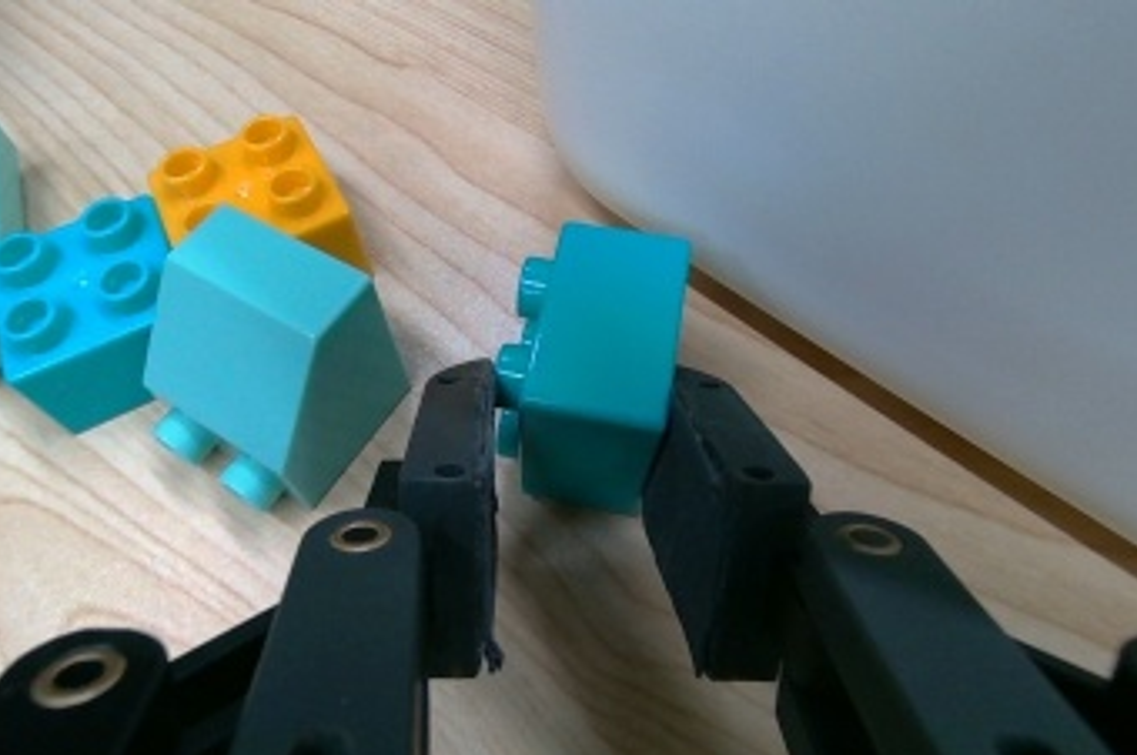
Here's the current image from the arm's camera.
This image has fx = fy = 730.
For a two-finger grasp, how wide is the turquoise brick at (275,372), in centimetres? I'd estimate 4.0 cm.
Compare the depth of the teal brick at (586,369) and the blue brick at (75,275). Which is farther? the blue brick
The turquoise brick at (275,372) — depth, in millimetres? Close to 105 mm.
